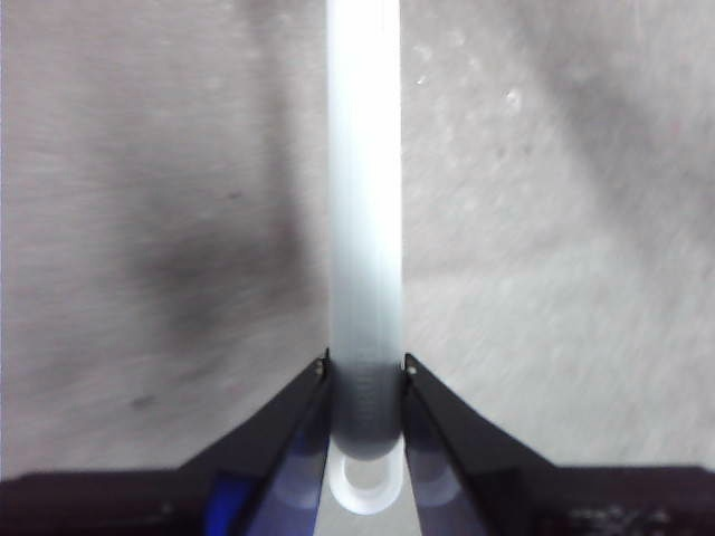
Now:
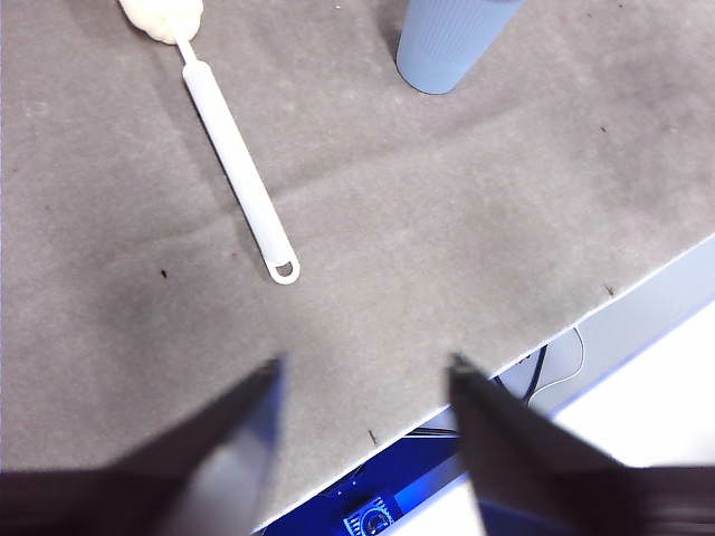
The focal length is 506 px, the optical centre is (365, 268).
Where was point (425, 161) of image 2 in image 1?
[489, 289]
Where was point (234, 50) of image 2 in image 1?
[291, 123]
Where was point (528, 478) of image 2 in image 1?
on the gripper
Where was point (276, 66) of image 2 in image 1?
hidden
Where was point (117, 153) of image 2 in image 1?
[129, 233]
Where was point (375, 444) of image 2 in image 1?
out of view
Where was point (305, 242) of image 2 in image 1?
hidden
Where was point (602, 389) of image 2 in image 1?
out of view
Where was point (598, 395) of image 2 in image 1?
out of view
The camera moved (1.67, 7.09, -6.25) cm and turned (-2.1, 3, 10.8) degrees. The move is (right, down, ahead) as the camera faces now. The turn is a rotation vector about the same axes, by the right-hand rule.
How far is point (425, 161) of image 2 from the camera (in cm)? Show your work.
Match in image 1: (489, 289)
Lens distortion: small
With the camera's turn undone = (489, 289) rotated by (2.1, -3, -10.8) degrees = (461, 250)
Disparity in y = 250 − 161 = 89 px
Pixels from centre = 250 − 268 = -18 px
Depth = (focal length × move down − pixels from centre × move ahead) / disparity = (506 × 7.09 − (-18) × (-6.25)) / 89 = (3587.54 − 112.5) / 89 = 3475.04 / 89 = 39.0 cm
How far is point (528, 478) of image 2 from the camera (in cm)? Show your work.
Match in image 1: it moves with the camera, so can't triangulate
Estimated depth ≈ 8.3 cm
